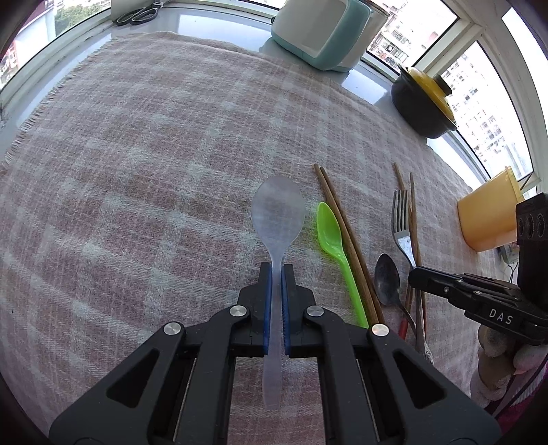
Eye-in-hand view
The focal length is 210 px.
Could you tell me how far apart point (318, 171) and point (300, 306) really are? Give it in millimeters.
Looks like 122 mm.
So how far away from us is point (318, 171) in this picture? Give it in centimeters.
Estimated at 17.5 cm.
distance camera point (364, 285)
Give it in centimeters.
Roughly 15.0 cm.
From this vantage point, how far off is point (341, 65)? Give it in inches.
Estimated at 10.5 in.
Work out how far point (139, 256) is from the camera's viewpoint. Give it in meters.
Depth: 0.109 m.
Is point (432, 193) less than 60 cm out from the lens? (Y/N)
Y.
